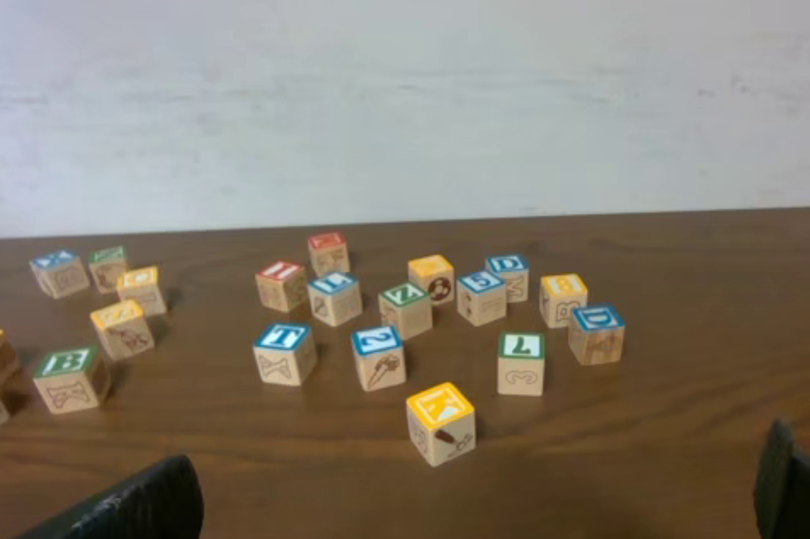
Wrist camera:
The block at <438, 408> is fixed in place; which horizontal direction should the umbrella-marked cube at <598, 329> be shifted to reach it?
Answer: left
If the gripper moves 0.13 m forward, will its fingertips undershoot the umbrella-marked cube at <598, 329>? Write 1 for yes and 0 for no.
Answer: 1
